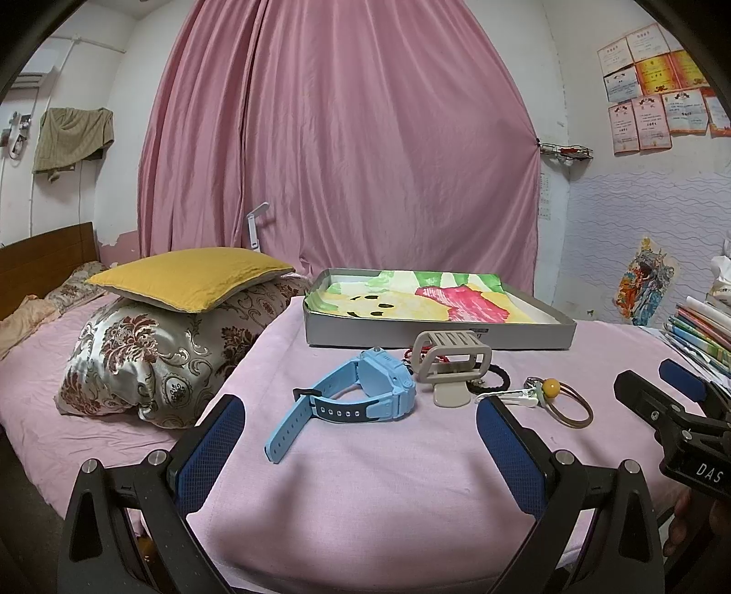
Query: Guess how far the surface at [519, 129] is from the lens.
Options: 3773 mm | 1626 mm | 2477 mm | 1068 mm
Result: 1068 mm
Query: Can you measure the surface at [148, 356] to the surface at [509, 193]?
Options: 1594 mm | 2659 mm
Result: 1594 mm
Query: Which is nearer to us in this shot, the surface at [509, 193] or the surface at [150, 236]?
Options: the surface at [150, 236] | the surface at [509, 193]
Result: the surface at [509, 193]
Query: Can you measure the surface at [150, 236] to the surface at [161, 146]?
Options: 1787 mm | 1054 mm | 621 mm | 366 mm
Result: 621 mm
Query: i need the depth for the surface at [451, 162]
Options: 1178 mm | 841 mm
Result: 1178 mm
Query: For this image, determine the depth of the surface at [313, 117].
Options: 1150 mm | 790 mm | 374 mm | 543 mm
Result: 1150 mm
